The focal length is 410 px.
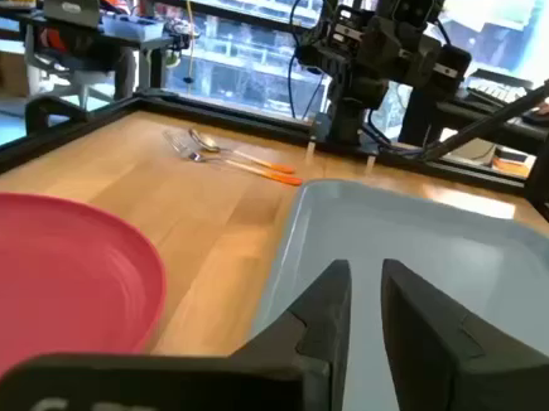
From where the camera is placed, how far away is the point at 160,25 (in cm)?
208.7

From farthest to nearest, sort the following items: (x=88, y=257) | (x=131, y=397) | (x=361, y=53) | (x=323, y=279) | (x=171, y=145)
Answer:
(x=171, y=145)
(x=361, y=53)
(x=88, y=257)
(x=323, y=279)
(x=131, y=397)

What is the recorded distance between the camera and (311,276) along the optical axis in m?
0.39

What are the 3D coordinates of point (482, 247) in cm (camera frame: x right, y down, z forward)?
(27.4, 5.6, 50.7)

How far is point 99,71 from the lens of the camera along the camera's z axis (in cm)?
288.6

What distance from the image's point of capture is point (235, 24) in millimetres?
3287

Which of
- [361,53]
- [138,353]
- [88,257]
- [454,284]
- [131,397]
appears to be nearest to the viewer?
[131,397]

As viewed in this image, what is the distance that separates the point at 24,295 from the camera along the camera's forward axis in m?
0.33

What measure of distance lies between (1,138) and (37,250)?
2.78m

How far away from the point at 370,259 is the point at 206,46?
10.747 feet

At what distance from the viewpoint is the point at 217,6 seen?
3.26 metres

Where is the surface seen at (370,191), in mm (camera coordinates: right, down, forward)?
(135, -20, 561)

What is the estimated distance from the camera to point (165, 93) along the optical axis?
0.81 meters

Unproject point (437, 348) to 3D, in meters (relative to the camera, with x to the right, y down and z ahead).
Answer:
(0.026, 0.023, 0.062)

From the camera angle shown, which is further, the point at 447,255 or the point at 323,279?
the point at 447,255

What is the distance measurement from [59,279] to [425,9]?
0.51 metres

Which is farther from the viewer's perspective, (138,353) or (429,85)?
(429,85)

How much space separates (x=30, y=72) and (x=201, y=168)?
2.98 metres

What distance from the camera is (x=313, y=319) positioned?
0.227 ft

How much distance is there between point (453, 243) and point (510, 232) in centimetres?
11.6

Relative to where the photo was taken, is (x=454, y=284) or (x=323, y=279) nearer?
(x=323, y=279)

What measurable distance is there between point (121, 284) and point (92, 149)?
0.982ft

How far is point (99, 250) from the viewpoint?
369 mm
